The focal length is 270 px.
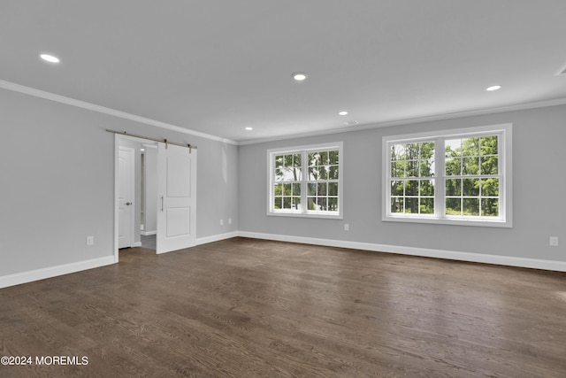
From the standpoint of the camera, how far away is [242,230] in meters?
7.18

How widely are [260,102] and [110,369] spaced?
3466 mm

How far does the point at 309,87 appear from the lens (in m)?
3.49

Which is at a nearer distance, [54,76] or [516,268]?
[54,76]

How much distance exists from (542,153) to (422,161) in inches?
65.0

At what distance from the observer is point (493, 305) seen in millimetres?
2801

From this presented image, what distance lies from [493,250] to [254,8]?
196 inches

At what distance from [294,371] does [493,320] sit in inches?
78.7

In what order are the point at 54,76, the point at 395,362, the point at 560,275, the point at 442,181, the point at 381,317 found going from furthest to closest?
1. the point at 442,181
2. the point at 560,275
3. the point at 54,76
4. the point at 381,317
5. the point at 395,362

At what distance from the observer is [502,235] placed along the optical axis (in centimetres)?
438

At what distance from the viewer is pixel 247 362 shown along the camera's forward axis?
6.11 feet

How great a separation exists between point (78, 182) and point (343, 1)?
4243 millimetres

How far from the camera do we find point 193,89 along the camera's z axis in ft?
11.8

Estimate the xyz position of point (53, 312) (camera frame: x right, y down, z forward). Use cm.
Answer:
(-225, 120, 265)

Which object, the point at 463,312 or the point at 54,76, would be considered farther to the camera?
the point at 54,76

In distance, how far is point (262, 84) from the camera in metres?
3.40

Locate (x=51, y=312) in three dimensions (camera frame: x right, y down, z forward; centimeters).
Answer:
(-225, 120, 263)

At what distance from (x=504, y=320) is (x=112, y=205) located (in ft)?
17.3

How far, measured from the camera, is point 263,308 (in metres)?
2.73

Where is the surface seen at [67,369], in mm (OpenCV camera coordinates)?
(-1430, 1198, 1797)

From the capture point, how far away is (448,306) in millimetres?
2781

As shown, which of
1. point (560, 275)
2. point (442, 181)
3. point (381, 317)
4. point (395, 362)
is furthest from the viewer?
point (442, 181)

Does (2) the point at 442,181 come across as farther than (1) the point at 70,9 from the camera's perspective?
Yes
